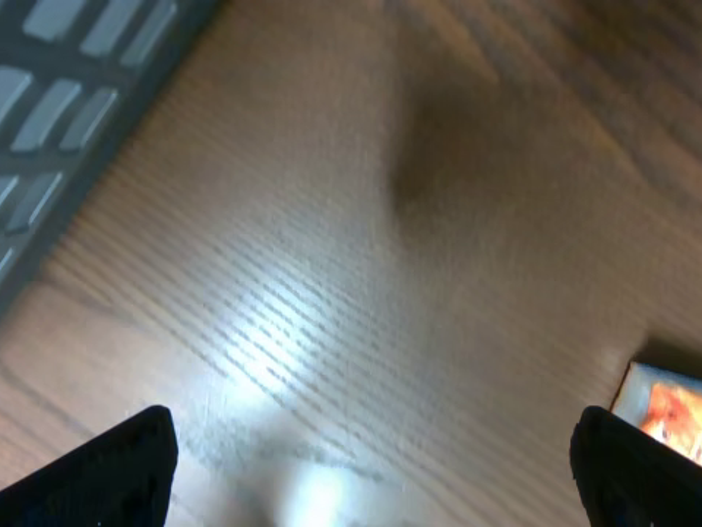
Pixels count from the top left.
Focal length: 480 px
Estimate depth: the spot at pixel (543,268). I'd say 20.9cm.
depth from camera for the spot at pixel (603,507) The spot at pixel (603,507) sits about 8.3cm away.
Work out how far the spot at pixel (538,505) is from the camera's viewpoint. Roughly 22.9cm from the viewpoint.
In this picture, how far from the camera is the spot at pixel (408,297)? The depth is 21.7cm.
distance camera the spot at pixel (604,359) Roughly 21.3cm from the viewpoint.
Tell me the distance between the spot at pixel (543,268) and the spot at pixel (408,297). It comes to 6.2cm.
